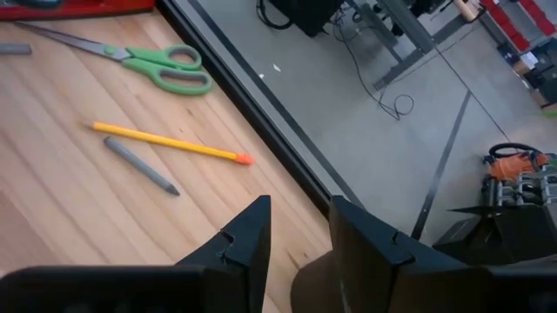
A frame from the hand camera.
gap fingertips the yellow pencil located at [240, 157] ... 0.242 metres.
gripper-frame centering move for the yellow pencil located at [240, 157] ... 0.054 metres to the left / 0.064 metres down.
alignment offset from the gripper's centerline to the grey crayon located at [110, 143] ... 0.171 metres to the left / 0.026 metres down.
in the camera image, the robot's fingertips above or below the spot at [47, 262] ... Above.
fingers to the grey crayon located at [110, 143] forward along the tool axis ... 0.164 metres.
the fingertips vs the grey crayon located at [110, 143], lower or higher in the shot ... Lower.
